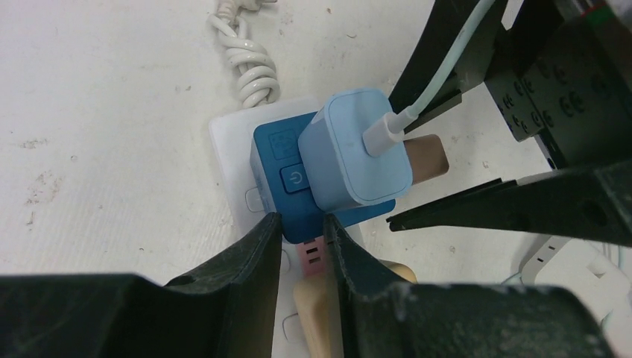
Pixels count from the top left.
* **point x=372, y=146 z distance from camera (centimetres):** 11.2
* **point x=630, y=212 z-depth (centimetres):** 7.9
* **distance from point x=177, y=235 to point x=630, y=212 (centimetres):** 22.9
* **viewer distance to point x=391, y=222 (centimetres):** 18.4
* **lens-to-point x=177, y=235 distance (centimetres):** 22.5
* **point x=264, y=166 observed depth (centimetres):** 14.7
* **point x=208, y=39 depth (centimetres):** 24.8
